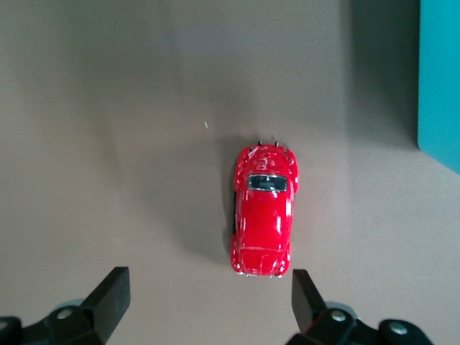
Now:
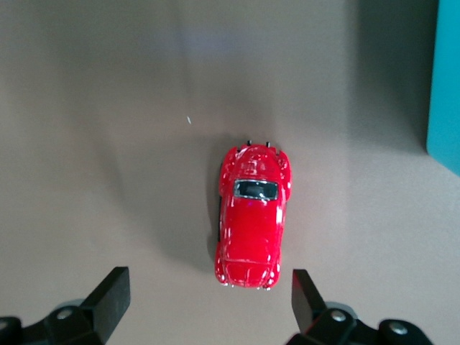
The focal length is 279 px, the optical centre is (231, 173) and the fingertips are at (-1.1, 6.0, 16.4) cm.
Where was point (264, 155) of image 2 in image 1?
[273, 153]
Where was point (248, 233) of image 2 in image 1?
[261, 223]
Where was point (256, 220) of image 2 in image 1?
[268, 210]
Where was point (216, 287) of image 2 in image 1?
[231, 277]
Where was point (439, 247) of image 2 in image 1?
[435, 235]
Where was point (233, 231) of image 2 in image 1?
[248, 221]
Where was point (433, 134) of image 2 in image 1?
[422, 131]
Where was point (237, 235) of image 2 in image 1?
[251, 224]
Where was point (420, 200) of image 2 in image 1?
[415, 191]
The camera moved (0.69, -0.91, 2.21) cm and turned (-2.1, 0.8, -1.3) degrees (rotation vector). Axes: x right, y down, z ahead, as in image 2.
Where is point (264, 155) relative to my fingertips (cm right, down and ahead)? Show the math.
Same point in image 1: (273, 153)
Lens distortion: small
Without the rotation = (273, 153) rotated by (2.1, -0.8, 1.3) degrees = (270, 144)
Disparity in y = 144 - 155 = -11 px
Pixels from centre = 144 - 173 = -29 px
Depth = (focal length * move down - pixels from centre * move ahead) / disparity = (279 * (-0.91) - (-29) * 2.21) / (-11) = (-253.89 - (-64.09)) / (-11) = -189.8 / (-11) = 17.3 cm
Right of the camera = (x - centre x) * depth / focal length = (264 - 231) * 17.3 / 279 = 2.0 cm
Down from the camera = (y - centre y) * depth / focal length = (155 - 173) * 17.3 / 279 = -1.1 cm
From the fingertips = (right, down, depth) - fingertips = (2.0, -1.1, 17.3) - (-1.1, 6.0, 16.4) = (3.1, -7.1, 0.9) cm
Between the fingers? no
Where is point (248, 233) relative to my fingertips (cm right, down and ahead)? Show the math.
Same point in image 1: (261, 223)
Lens distortion: small
Without the rotation = (261, 223) rotated by (2.1, -0.8, 1.3) degrees = (256, 213)
Disparity in y = 213 - 233 = -20 px
Pixels from centre = 213 - 173 = 40 px
Depth = (focal length * move down - pixels from centre * move ahead) / disparity = (279 * (-0.91) - 40 * 2.21) / (-20) = (-253.89 - 88.4) / (-20) = -342.29 / (-20) = 17.1 cm
Right of the camera = (x - centre x) * depth / focal length = (248 - 231) * 17.1 / 279 = 1.0 cm
Down from the camera = (y - centre y) * depth / focal length = (233 - 173) * 17.1 / 279 = 3.7 cm
From the fingertips = (right, down, depth) - fingertips = (1.0, 3.7, 17.1) - (-1.1, 6.0, 16.4) = (2.1, -2.3, 0.7) cm
Between the fingers? no
